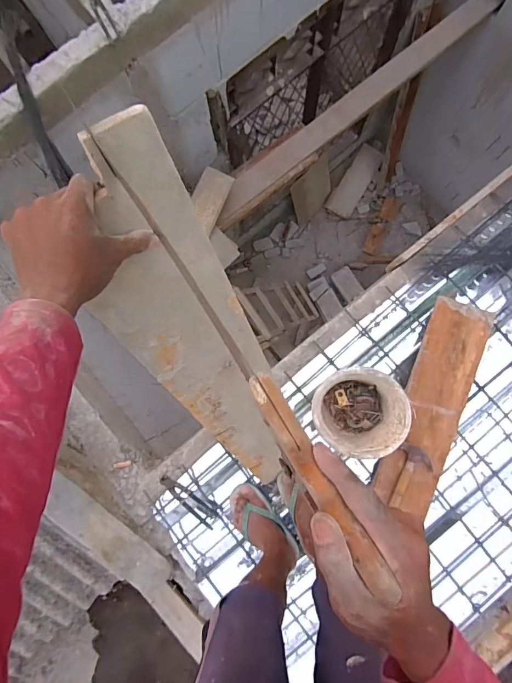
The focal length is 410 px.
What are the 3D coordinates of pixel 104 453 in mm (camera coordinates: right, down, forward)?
(-485, 357, 1297)

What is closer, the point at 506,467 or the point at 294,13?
the point at 506,467

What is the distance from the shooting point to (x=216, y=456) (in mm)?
1297

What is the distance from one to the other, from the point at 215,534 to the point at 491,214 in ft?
4.399

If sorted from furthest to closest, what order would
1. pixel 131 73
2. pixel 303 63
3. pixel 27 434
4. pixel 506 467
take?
pixel 303 63 → pixel 131 73 → pixel 506 467 → pixel 27 434

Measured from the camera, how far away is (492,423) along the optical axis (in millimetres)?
1236

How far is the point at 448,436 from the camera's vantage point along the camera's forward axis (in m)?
1.165

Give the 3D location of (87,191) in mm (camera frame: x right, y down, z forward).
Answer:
(-165, -147, 398)

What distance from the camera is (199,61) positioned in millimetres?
1784

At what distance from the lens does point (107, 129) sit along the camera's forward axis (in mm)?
364

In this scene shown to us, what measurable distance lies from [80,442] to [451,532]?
115.7 centimetres

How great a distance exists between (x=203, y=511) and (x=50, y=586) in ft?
1.698

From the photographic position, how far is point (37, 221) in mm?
375

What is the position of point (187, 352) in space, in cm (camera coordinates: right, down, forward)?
(-10.6, 1.7, 62.4)

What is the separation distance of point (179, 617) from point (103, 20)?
2.093 metres

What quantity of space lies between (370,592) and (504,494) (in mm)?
1152

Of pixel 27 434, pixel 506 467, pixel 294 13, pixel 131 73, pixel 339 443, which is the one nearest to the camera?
pixel 27 434

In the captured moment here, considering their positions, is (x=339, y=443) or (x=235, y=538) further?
(x=235, y=538)

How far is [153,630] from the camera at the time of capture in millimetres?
1526

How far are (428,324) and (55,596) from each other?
141.7 cm

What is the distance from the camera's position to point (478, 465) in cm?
122.1

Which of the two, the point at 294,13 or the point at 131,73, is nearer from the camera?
the point at 131,73

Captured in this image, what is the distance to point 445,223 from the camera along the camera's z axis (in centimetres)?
127.4
